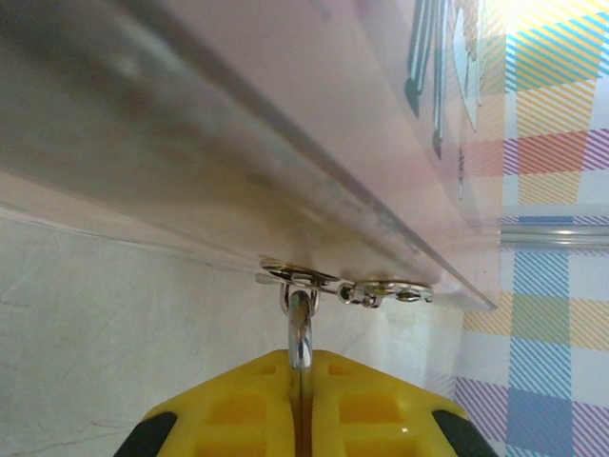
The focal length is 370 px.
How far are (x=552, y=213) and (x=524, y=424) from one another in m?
0.372

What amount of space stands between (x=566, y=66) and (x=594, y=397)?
495 millimetres

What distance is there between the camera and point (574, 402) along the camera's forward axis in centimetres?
58.4

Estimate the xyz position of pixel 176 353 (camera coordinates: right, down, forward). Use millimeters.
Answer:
(-40, 40, 121)

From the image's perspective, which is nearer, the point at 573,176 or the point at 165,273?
the point at 165,273

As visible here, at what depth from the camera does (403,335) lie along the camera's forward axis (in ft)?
1.132

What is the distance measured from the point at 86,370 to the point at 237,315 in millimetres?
59

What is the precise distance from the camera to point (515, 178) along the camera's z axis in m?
0.641

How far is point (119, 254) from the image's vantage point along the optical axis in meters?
0.103

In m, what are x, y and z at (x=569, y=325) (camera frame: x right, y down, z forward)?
(0.469, 0.165, 0.641)

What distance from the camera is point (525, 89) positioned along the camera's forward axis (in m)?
0.498

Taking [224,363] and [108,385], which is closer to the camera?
[108,385]

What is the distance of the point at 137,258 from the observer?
108 mm

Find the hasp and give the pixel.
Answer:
[303,277]

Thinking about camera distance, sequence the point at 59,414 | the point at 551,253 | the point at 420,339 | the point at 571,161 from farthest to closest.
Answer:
1. the point at 551,253
2. the point at 571,161
3. the point at 420,339
4. the point at 59,414

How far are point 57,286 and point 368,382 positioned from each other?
7.6 centimetres

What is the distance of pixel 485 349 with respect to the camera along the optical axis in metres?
0.676

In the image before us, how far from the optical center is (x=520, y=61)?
46.7cm
